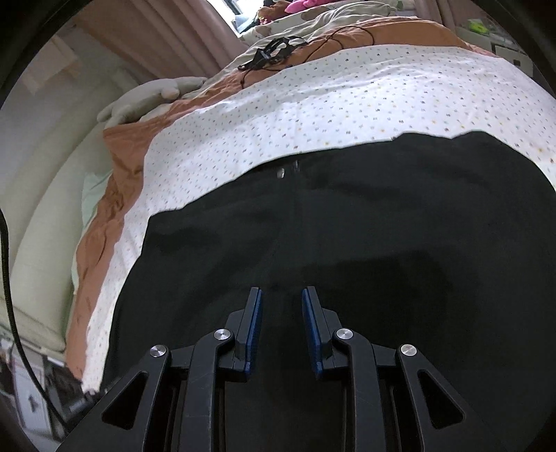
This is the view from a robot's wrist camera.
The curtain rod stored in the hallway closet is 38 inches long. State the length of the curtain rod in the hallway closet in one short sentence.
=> The curtain rod is 38 inches long.
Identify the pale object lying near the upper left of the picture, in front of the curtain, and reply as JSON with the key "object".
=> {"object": "plush toy"}
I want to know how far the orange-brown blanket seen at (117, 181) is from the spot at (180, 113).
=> 0.418 metres.
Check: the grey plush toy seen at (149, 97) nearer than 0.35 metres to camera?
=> No.
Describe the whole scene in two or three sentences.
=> A large piece of black fabric, apparently a garment, is spread over a white surface dotted with small specks. Black gripper fingers reach in from the bottom of the view. Behind the fabric are an orange-brown cloth, a pale plush toy, a black cable and some curtains.
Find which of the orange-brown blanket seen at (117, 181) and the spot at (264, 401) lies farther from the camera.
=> The orange-brown blanket seen at (117, 181).
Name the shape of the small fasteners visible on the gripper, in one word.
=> Round
